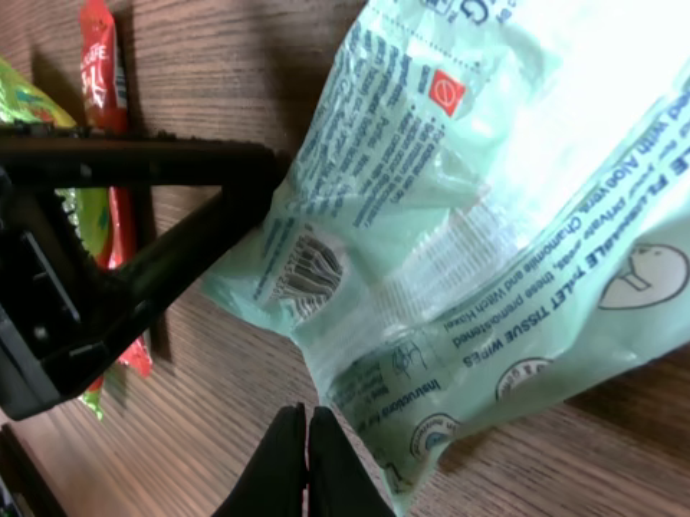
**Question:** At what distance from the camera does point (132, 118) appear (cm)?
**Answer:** Approximately 19 cm.

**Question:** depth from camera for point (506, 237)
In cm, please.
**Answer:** Estimated at 8 cm.

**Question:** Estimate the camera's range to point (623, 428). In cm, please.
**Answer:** The depth is 9 cm.

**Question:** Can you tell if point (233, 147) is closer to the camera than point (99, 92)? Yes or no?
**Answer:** yes

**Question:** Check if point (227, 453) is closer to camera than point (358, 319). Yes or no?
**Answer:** no

